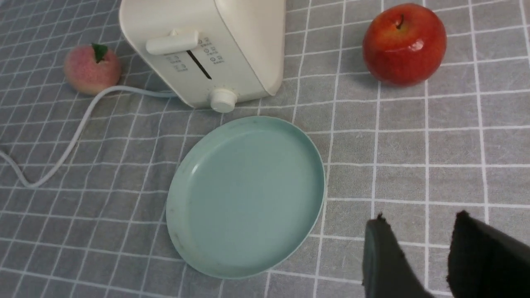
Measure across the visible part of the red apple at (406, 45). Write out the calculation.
Real size: about 7.7 cm
Edges: (366, 32), (443, 57)
Apparent size = sqrt((443 - 366)^2 + (57 - 32)^2) = 81 px
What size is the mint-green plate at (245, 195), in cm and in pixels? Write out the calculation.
Real size: about 18.8 cm
Edges: (191, 266), (299, 129)
Apparent size = sqrt((299 - 191)^2 + (266 - 129)^2) = 174 px
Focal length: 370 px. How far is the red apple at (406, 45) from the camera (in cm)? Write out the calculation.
Distance from the camera = focal length * real size / apparent size = 370 * 7.7 / 81 = 35.2 cm
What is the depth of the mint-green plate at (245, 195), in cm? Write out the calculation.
Distance from the camera = focal length * real size / apparent size = 370 * 18.8 / 174 = 40.0 cm
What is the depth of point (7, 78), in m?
0.730
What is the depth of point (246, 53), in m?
0.378
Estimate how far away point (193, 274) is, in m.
0.402
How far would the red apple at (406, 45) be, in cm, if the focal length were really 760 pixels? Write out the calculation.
Distance from the camera = focal length * real size / apparent size = 760 * 7.7 / 81 = 72.2 cm
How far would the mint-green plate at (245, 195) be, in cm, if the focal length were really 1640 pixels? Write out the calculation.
Distance from the camera = focal length * real size / apparent size = 1640 * 18.8 / 174 = 177.2 cm
